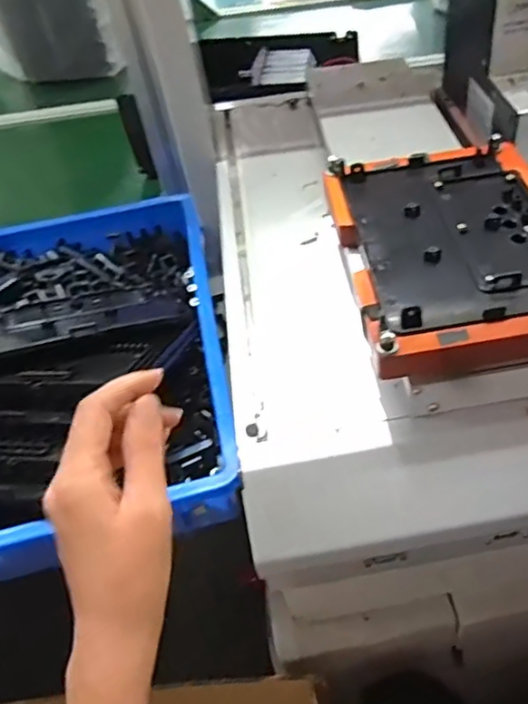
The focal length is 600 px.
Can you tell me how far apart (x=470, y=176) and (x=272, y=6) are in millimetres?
1180

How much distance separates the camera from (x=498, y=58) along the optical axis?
0.526 meters

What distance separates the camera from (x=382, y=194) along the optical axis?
466 millimetres

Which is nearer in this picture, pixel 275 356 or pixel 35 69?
pixel 275 356

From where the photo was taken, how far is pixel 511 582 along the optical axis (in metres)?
0.618

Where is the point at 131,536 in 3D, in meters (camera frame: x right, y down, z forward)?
(-0.065, 0.094, 0.312)

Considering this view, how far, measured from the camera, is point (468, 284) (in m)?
0.381

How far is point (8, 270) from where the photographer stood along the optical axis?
71.6cm

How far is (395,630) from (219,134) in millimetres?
586

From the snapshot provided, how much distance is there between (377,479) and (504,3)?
0.412m

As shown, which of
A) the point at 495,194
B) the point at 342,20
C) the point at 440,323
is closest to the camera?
the point at 440,323

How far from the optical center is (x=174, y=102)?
0.622m

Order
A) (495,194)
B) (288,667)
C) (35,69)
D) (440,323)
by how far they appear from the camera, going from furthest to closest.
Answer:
(35,69)
(288,667)
(495,194)
(440,323)

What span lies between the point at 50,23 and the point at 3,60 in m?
0.162

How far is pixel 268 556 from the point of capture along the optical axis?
373 mm

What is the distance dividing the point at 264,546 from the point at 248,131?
0.504m

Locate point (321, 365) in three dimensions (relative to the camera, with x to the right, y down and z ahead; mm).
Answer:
(45, 10, 440)

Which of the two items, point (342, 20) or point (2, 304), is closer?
point (2, 304)

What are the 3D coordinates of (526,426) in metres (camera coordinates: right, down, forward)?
(0.172, 0.049, 0.373)

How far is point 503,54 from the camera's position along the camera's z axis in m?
0.522

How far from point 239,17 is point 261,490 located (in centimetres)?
139.4

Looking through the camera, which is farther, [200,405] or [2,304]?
[2,304]

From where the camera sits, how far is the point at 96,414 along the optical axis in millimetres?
329
